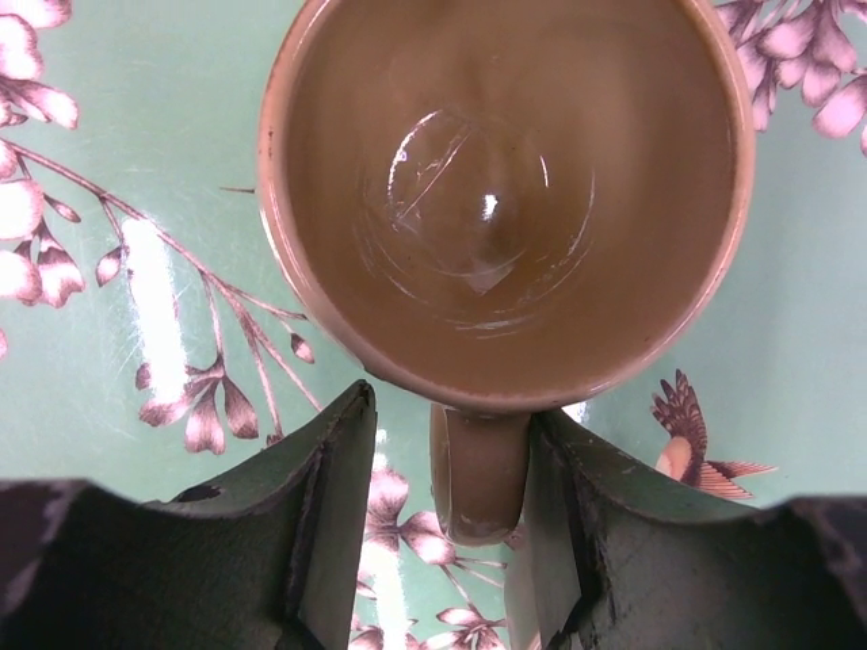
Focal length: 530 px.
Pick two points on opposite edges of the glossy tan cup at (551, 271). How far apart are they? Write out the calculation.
True size ≈ 7.7 cm
Edges: (285, 271), (724, 271)
Size in pixels = 724 - 285 = 439 px
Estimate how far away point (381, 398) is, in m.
0.19
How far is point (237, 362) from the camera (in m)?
0.18
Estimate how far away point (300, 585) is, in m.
0.08
